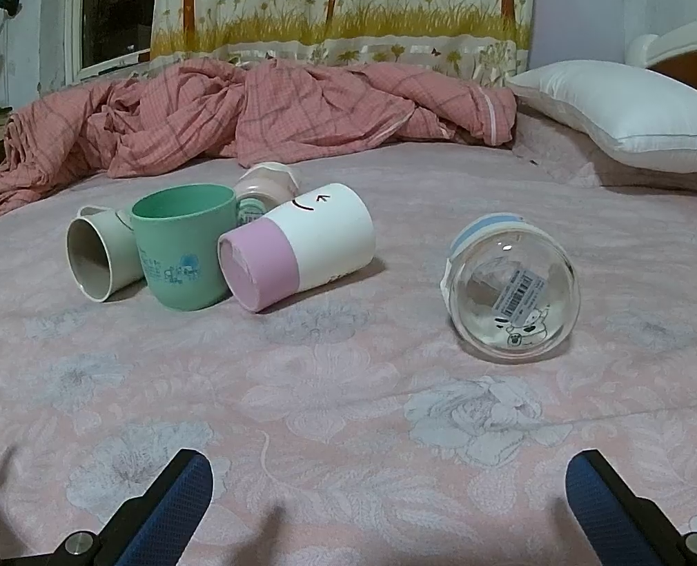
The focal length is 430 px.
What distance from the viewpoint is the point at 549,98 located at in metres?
0.84

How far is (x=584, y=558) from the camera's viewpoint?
109 millimetres

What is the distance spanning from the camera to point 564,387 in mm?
202

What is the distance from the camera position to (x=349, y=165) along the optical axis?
810 millimetres

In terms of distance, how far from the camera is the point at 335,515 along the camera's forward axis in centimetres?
14.1

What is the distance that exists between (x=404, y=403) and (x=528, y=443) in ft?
0.21

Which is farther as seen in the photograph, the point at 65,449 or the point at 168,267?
the point at 168,267

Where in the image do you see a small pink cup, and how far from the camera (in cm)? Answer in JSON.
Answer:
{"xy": [263, 187], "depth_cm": 39.5}

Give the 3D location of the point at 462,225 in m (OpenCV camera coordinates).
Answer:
(0.130, -0.069, 0.475)

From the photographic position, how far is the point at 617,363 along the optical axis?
0.712ft

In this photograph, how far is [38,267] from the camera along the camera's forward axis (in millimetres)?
443

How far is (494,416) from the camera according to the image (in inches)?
7.28

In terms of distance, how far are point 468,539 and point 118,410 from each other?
192mm

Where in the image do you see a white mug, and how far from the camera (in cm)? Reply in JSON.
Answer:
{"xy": [98, 260], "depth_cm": 38.4}

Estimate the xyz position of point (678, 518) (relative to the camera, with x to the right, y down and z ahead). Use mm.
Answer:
(133, 93, 112)

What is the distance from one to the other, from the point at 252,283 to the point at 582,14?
141.2 cm

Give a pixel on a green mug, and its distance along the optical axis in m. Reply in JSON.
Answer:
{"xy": [182, 246], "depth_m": 0.304}

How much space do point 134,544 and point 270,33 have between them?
1.36 m

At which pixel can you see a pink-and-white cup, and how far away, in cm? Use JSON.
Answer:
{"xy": [298, 246], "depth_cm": 30.3}

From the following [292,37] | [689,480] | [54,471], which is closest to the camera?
[689,480]

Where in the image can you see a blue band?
(484, 223)
